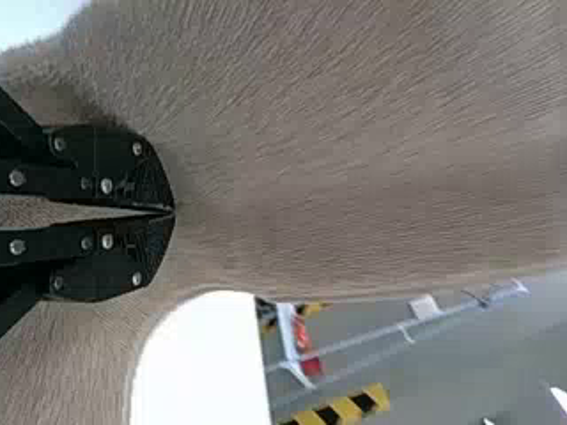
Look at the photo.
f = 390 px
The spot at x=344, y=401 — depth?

187.8 cm or so.

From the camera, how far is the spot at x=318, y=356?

Looks like 192.5 cm.

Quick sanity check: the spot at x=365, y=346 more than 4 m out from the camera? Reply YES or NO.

NO.

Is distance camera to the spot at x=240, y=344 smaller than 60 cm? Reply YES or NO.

YES.

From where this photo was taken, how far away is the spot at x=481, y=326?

Roughly 182.8 cm.

